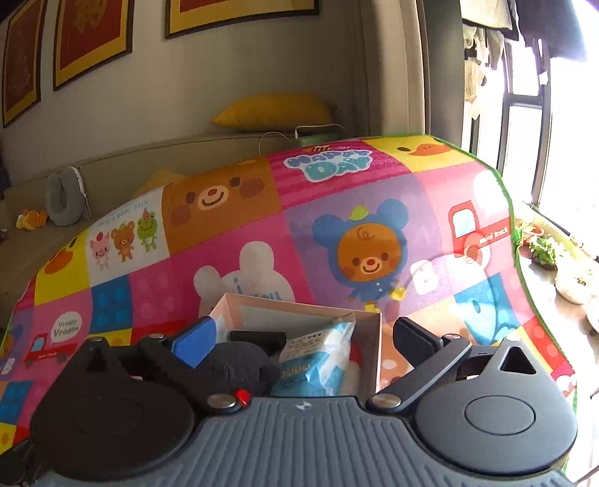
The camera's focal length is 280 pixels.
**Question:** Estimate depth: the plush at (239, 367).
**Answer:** 24.3 cm

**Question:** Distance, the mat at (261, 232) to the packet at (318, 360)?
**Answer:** 19.4 cm

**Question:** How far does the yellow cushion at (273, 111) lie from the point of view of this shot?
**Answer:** 83.3 cm

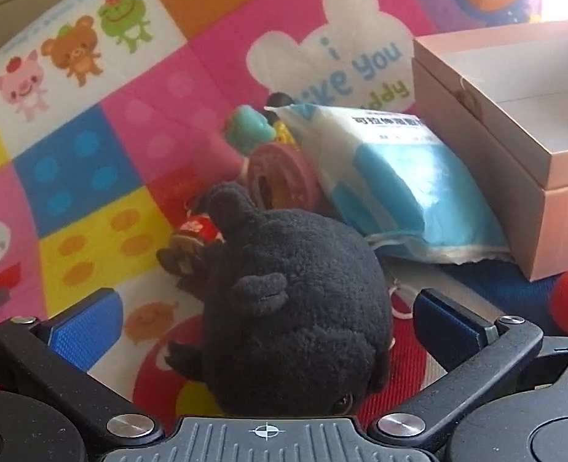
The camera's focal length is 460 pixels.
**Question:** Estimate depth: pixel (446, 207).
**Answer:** 19.0 cm

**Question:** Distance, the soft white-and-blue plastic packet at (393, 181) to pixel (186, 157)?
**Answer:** 21.4 cm

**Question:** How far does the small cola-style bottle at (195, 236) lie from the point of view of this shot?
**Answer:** 24.3 cm

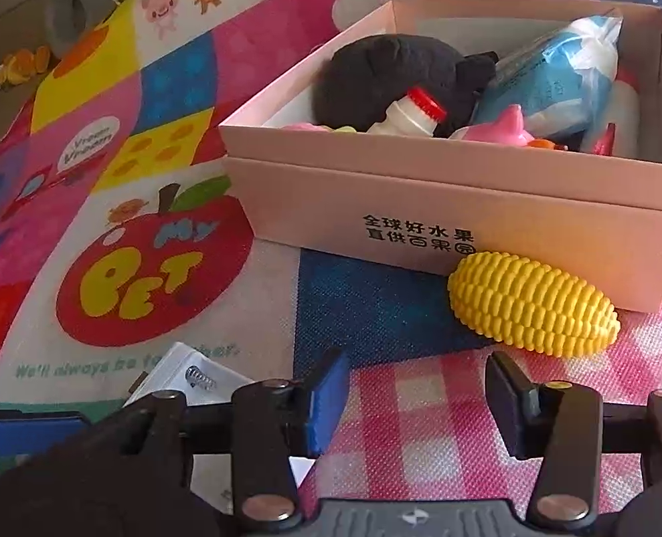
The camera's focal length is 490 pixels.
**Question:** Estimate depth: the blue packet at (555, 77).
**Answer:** 20.6 cm

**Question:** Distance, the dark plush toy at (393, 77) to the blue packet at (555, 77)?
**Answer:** 8.0 cm

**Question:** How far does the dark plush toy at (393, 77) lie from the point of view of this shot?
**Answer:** 23.5 cm

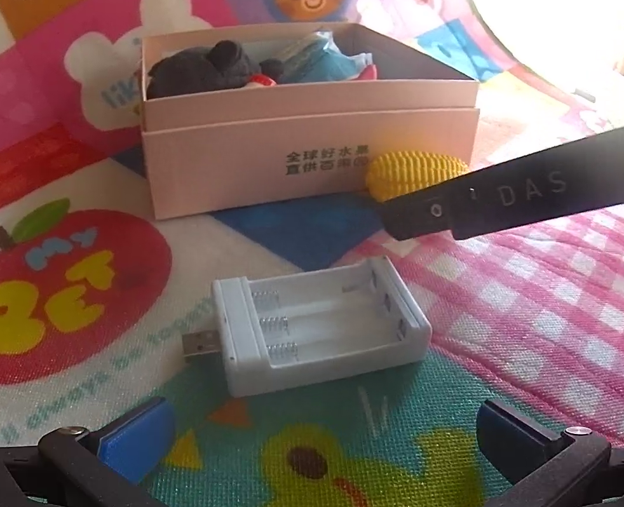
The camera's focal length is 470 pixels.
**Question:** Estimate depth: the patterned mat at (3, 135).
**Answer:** 34.3 cm

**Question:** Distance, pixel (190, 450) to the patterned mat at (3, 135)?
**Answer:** 34.8 cm

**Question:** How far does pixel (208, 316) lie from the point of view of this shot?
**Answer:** 19.5 cm

